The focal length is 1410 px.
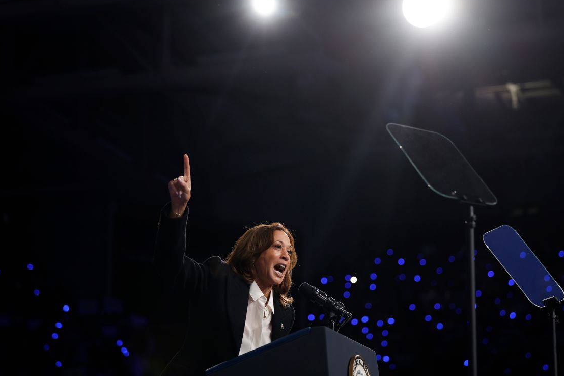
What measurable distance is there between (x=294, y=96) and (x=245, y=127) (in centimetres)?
362

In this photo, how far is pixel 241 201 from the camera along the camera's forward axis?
2005cm

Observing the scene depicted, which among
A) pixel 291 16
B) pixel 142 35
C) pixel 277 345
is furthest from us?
pixel 142 35

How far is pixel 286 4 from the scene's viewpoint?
7557 mm

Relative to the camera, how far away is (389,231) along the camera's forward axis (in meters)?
18.9

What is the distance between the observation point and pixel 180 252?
4405 mm

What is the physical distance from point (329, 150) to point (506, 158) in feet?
7.46

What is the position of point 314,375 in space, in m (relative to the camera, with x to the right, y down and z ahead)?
(0.08, 0.46, 3.48)

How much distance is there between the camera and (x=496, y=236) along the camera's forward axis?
484 cm

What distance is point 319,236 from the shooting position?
767 inches

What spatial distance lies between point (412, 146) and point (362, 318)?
12.0 meters

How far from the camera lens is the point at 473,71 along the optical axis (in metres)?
9.09

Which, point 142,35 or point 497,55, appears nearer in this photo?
point 497,55

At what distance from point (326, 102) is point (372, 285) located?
3.24 meters

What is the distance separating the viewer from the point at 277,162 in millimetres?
19891

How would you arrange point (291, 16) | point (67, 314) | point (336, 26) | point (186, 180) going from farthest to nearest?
point (67, 314) → point (291, 16) → point (336, 26) → point (186, 180)

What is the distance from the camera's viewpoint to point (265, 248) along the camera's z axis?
4.91 m

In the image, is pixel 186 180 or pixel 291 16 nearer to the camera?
pixel 186 180

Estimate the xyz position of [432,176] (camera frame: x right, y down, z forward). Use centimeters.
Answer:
(47, -4, 438)

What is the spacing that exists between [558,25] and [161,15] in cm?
390

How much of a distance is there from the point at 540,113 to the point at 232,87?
5635 millimetres

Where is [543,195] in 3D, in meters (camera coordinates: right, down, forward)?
(3.23, 0.10, 17.38)

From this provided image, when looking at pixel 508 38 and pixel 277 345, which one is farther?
pixel 508 38
